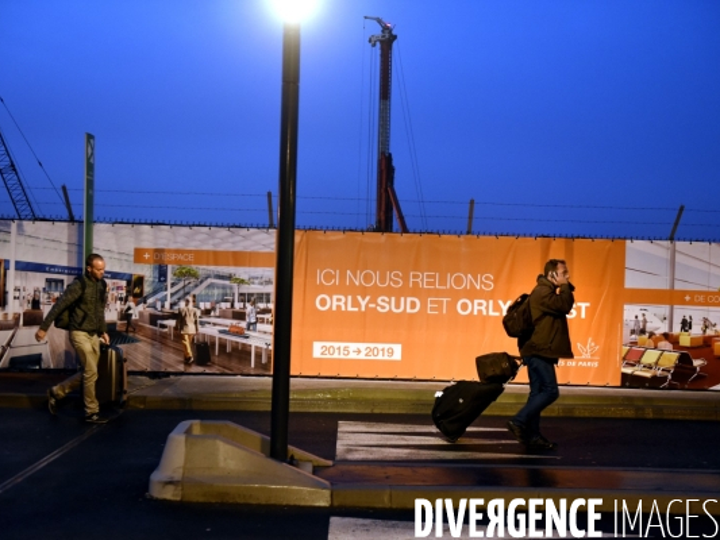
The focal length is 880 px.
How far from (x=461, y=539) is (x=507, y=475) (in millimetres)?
1562

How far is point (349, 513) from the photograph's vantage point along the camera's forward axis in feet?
22.1

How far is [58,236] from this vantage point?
43.7 feet

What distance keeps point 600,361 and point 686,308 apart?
1.50 metres

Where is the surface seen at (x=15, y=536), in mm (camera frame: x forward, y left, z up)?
(5928, 2316, -1794)

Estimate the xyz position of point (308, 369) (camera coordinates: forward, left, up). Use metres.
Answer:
(13.23, 0.77, -1.49)

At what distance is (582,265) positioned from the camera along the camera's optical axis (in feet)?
43.8

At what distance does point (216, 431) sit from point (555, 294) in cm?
368

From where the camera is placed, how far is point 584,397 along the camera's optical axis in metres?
12.1

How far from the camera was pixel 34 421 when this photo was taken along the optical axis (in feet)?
33.0

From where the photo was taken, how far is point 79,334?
9.93 metres

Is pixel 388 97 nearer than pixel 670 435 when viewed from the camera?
No

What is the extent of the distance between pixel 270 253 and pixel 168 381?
2412 millimetres

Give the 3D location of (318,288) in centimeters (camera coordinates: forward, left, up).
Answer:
(1331, 63, -28)

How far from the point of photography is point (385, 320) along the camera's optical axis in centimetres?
1329

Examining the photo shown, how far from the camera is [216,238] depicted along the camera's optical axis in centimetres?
1331

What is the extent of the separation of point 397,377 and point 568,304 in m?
4.80

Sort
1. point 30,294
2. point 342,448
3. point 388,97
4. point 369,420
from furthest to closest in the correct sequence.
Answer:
1. point 388,97
2. point 30,294
3. point 369,420
4. point 342,448

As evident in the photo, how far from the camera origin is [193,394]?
459 inches

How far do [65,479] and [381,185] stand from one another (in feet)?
58.1

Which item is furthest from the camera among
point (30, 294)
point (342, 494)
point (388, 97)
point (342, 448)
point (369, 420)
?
point (388, 97)

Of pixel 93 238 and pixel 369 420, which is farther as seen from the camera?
pixel 93 238

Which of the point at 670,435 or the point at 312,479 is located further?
the point at 670,435
